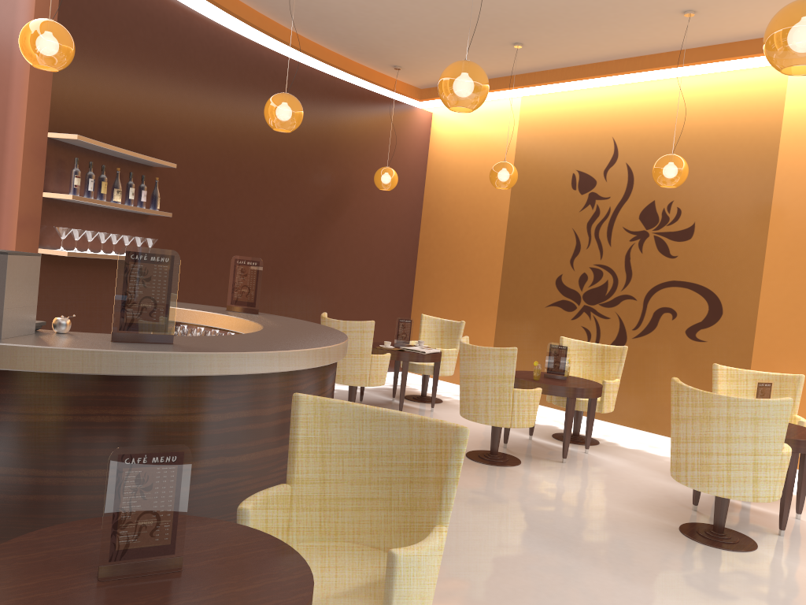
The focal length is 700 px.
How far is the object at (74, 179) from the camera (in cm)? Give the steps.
Edges: (77, 157), (74, 195)
Actual size: about 29.3 cm
Size in pixels = sqrt((77 - 74)^2 + (195 - 157)^2) = 38 px
Distance from the camera = focal length * actual size / size in pixels = 700 * 29.3 / 38 = 539.7 cm
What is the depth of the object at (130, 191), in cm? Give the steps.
Edges: (131, 172), (128, 205)
Actual size: about 28.9 cm
Size in pixels = sqrt((131 - 128)^2 + (205 - 172)^2) = 33 px
Distance from the camera = focal length * actual size / size in pixels = 700 * 28.9 / 33 = 613.0 cm
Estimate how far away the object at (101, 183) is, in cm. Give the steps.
Edges: (104, 165), (101, 200)
Actual size: about 28.6 cm
Size in pixels = sqrt((104 - 101)^2 + (200 - 165)^2) = 35 px
Distance from the camera = focal length * actual size / size in pixels = 700 * 28.6 / 35 = 572.0 cm
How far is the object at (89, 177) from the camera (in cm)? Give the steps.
Edges: (91, 161), (89, 198)
Actual size: about 29.1 cm
Size in pixels = sqrt((91 - 89)^2 + (198 - 161)^2) = 37 px
Distance from the camera = focal length * actual size / size in pixels = 700 * 29.1 / 37 = 550.5 cm
